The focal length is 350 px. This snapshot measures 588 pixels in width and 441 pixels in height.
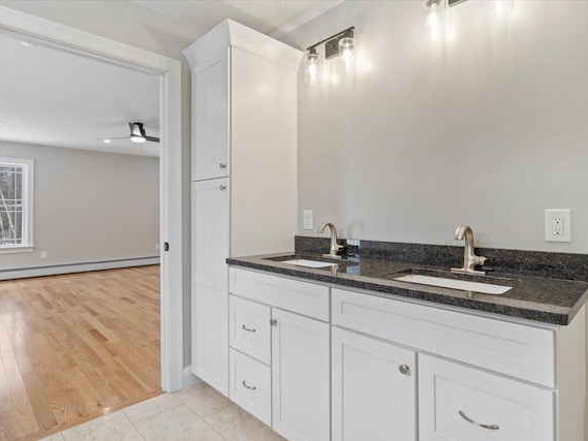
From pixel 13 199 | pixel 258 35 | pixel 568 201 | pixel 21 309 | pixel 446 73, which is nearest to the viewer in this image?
pixel 568 201

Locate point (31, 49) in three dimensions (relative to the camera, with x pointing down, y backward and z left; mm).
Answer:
(-1298, -2654, 1984)

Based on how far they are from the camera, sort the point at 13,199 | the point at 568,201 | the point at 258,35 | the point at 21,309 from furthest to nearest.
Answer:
the point at 13,199
the point at 21,309
the point at 258,35
the point at 568,201

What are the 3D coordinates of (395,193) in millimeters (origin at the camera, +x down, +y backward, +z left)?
(-139, -1800, -523)

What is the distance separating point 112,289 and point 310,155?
435 centimetres

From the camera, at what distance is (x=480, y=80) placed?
4.91 ft

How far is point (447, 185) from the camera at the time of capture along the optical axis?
160 cm

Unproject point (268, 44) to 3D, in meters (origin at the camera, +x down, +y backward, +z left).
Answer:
(-1.03, -2.06, 0.15)

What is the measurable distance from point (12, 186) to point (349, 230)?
21.5ft

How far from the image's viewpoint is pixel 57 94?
366 cm

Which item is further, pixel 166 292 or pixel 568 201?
pixel 166 292

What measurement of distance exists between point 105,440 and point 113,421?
167 millimetres

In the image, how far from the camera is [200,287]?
7.22ft

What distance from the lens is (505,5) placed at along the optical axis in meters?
1.37

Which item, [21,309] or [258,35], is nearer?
[258,35]

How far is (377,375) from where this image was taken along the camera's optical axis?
1242mm

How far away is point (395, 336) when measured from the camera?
1183mm

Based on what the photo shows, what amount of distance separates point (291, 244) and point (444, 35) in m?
1.40

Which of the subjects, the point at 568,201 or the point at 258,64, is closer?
the point at 568,201

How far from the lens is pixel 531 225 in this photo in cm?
137

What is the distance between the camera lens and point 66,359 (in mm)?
2727

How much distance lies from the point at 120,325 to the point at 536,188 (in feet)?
12.0

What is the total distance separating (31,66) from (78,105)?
1098 millimetres
